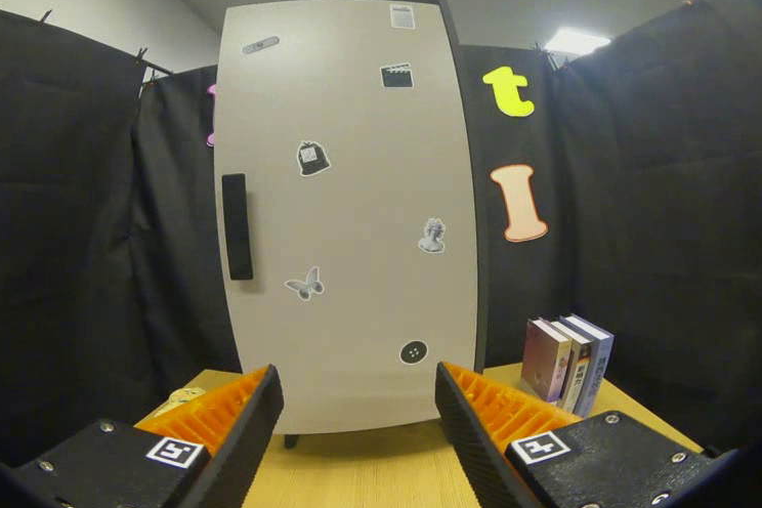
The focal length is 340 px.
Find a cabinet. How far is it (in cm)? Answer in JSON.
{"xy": [346, 215], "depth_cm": 43.8}
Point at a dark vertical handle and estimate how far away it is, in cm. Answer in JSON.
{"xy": [237, 226], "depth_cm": 40.3}
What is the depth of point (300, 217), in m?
0.432
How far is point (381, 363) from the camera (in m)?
0.434
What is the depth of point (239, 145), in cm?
42.0
